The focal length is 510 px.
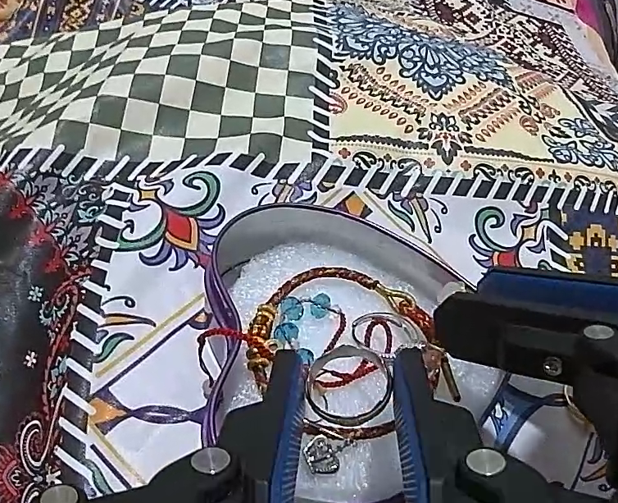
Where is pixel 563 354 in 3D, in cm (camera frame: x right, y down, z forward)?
(5.5, 2.3, 9.8)

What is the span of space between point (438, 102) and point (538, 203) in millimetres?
71

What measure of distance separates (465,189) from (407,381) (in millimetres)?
140

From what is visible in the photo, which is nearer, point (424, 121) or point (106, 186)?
point (106, 186)

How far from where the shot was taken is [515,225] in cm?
22.5

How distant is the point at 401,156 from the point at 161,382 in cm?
14.4

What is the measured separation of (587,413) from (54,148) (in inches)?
8.24

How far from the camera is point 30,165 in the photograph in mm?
186

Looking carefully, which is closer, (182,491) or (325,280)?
(182,491)

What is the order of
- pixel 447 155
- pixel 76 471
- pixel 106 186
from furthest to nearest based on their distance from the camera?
pixel 447 155
pixel 106 186
pixel 76 471

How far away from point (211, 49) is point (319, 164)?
0.269 ft

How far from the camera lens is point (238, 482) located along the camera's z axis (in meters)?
0.078

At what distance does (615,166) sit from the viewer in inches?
9.41

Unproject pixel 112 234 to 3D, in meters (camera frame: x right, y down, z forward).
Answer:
(-0.074, -0.006, 0.181)

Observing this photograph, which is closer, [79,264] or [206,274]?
[206,274]

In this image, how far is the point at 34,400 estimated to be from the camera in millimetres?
154

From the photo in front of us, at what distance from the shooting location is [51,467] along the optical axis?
0.133 metres

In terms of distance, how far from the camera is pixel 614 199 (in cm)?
23.5

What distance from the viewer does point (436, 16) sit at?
1.706ft

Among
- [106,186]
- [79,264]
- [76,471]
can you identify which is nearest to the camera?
[76,471]

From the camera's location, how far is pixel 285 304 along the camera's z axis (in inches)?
6.13

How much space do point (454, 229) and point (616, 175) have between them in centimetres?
11.0

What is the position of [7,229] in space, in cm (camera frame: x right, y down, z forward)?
(-12.3, -0.8, 17.9)
